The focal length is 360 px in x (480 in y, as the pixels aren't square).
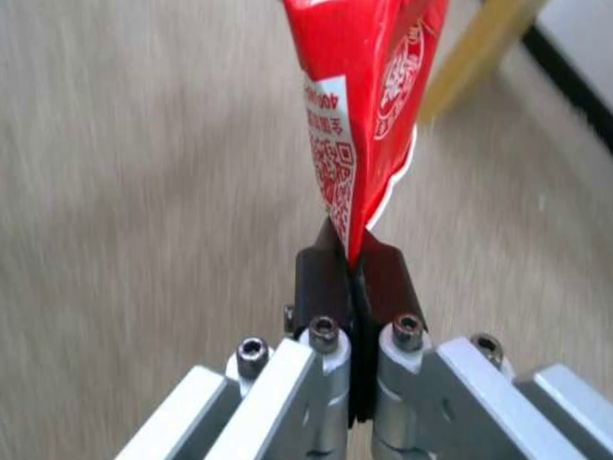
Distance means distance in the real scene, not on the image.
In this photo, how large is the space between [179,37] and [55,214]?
0.167m

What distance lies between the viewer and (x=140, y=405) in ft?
0.646

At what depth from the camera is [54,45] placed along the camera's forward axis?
0.261 metres

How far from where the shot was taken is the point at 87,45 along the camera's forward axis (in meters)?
0.274

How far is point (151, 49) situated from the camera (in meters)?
0.301

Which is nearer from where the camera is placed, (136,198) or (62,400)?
(62,400)

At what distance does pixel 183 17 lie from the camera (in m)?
0.335

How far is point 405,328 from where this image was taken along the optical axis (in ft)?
0.302

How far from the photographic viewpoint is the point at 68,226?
0.217 metres

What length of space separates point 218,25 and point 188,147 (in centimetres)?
12.7

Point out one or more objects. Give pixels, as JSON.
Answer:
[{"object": "red wrapper", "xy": [365, 71]}]

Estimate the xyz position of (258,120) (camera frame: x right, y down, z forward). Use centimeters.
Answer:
(-4.3, -7.4, 32.6)

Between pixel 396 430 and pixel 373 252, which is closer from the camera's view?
pixel 396 430

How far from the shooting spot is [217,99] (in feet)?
1.028

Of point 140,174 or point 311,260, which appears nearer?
point 311,260

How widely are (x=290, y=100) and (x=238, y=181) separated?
0.342 feet

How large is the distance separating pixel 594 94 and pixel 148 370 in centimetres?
104.3

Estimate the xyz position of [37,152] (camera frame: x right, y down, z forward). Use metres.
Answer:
(-0.168, -0.036, 0.225)
